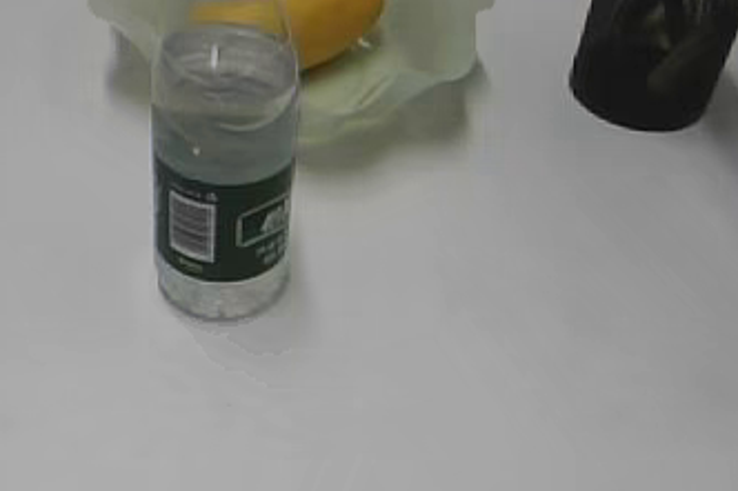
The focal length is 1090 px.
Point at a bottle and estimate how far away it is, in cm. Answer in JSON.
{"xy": [225, 69], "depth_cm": 38.6}
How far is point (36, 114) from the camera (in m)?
0.562
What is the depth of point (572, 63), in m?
0.635
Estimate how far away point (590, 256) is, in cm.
51.4
